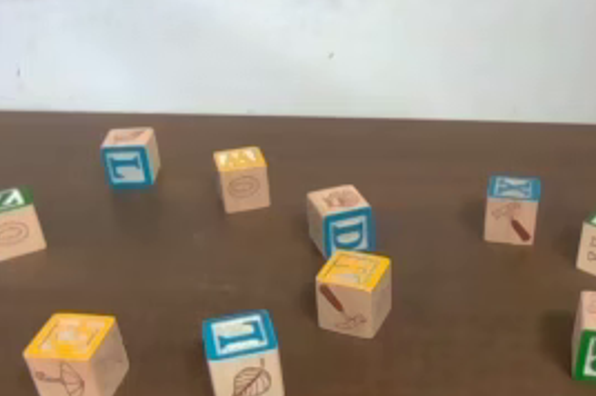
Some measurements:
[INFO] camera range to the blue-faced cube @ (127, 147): 19 inches
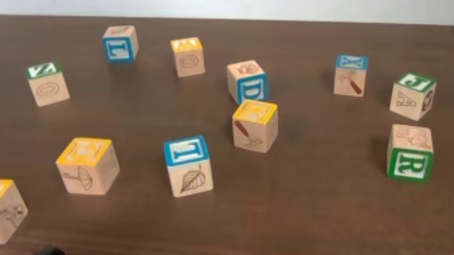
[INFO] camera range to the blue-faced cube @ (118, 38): 19 inches
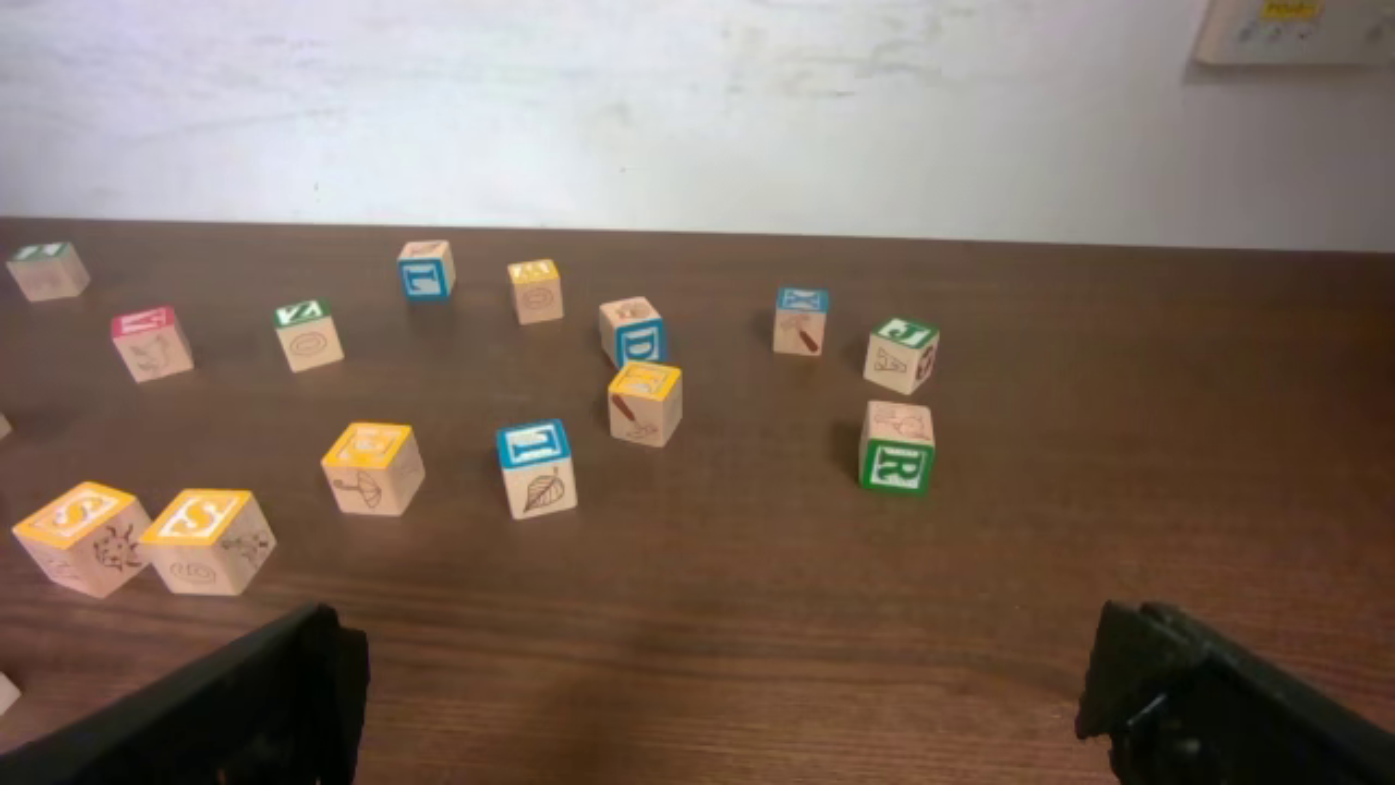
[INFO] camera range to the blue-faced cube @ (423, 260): 19 inches
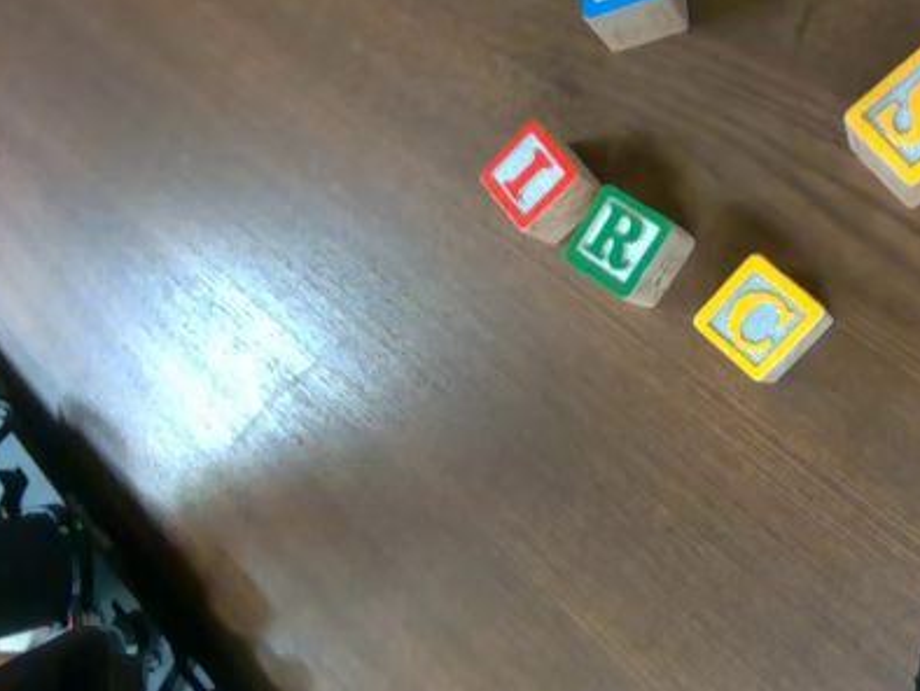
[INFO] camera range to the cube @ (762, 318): 9 inches
